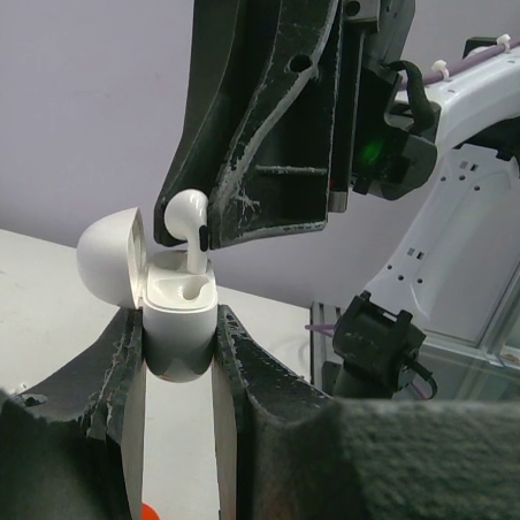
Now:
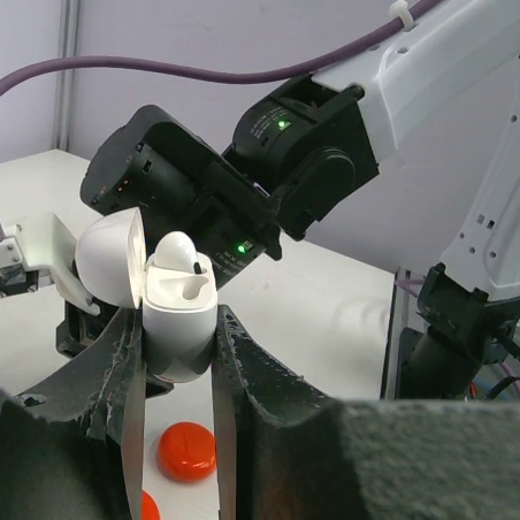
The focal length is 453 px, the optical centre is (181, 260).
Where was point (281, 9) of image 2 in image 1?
[175, 75]
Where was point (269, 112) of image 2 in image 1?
moved
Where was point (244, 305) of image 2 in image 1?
hidden
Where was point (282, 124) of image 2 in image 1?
moved
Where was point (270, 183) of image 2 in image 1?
hidden
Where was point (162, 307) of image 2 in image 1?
moved
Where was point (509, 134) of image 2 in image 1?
moved
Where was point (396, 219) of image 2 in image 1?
[302, 257]
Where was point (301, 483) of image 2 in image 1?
on the gripper
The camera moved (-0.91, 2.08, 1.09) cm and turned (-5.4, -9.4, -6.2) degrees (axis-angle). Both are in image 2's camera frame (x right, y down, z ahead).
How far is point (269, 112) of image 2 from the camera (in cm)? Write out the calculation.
Same point in image 1: it moved, so can't triangulate
Depth by eye ≈ 28.0 cm
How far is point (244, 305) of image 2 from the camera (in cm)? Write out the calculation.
Same point in image 1: hidden, so can't triangulate
Depth by eye ≈ 57.5 cm
